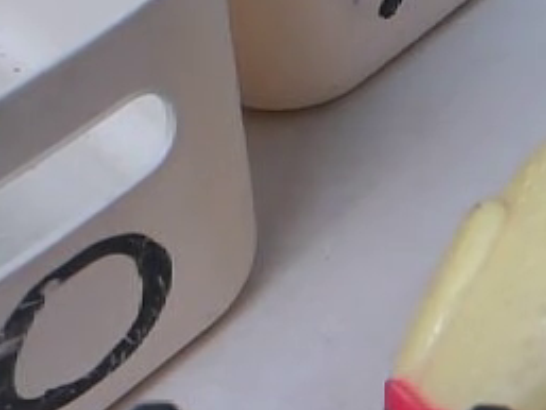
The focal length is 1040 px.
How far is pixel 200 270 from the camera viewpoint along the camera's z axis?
0.33 m

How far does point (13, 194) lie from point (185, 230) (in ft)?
0.41

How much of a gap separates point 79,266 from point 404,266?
0.13m

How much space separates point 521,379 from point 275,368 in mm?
132

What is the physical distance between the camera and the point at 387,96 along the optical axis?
41.9cm

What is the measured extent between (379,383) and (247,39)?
0.443 feet

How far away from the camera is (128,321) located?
312 millimetres

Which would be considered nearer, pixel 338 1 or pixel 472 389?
pixel 472 389

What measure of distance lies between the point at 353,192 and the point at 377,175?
0.039ft

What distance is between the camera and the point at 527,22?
17.26 inches

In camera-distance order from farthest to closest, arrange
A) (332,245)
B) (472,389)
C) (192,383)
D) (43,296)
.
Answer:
(332,245) > (192,383) > (43,296) > (472,389)

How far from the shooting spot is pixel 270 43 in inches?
15.12

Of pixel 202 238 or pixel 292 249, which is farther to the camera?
pixel 292 249

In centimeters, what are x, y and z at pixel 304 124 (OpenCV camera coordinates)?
(1.3, -3.2, 41.6)

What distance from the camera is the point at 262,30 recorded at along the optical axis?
14.90 inches

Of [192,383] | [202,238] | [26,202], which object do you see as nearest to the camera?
[202,238]

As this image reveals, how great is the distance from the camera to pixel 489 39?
0.43m

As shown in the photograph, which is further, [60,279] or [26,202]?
[26,202]

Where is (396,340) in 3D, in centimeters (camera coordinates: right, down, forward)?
(4.1, 4.5, 34.3)

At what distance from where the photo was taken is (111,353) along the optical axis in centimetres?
31.5

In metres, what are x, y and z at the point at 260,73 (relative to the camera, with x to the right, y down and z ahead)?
(-0.005, -0.050, 0.397)

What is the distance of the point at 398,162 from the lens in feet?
1.30

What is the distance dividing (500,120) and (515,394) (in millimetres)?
199
